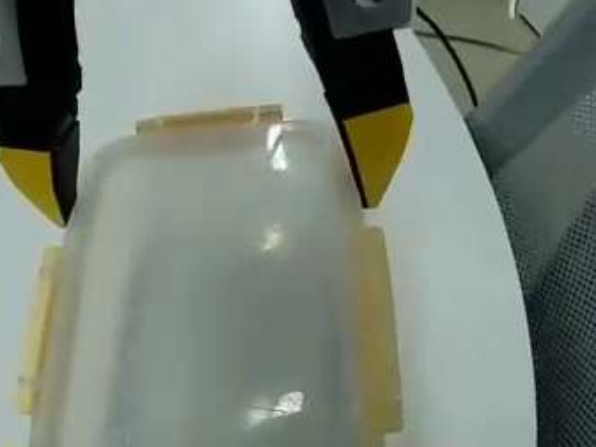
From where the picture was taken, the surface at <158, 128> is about 16.5 cm away.
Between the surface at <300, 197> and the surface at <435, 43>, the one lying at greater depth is the surface at <435, 43>.
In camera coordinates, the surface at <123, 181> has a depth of 16.0 cm.
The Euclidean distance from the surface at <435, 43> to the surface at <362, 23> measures 203.2 cm.
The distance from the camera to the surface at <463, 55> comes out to 168.4 cm.
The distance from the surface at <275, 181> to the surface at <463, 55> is 196.1 cm.
